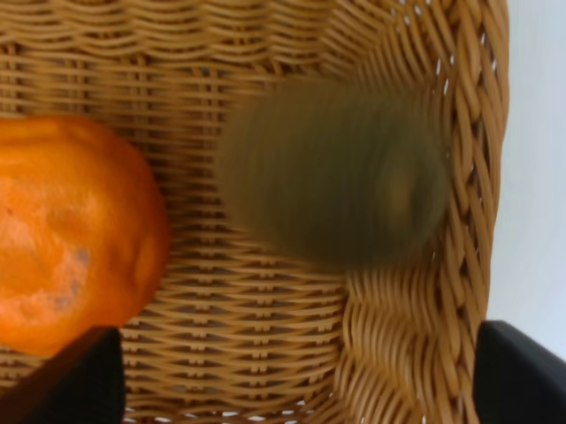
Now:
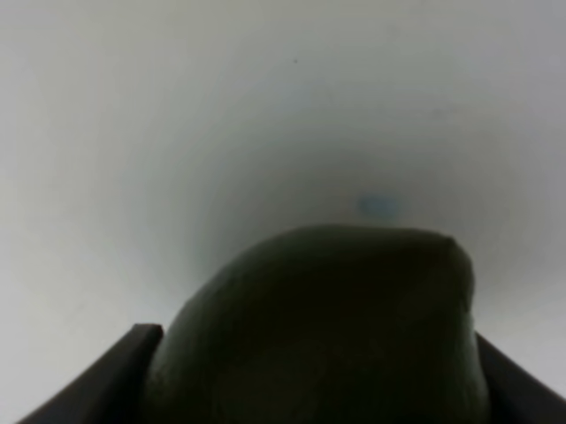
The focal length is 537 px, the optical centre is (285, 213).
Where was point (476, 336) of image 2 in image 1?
on the gripper
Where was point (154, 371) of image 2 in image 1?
on the gripper
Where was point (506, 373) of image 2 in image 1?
on the gripper
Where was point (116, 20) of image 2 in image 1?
out of view
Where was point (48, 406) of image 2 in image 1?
on the gripper
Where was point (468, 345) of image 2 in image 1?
on the gripper
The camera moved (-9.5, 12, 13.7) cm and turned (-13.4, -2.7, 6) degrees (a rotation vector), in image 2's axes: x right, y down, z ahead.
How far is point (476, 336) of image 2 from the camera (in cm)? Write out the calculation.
Same point in image 1: it moves with the camera, so can't triangulate
Depth by eye ≈ 10.7 cm
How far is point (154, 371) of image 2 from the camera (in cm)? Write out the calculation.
Same point in image 1: it moves with the camera, so can't triangulate
Depth by eye ≈ 10.0 cm
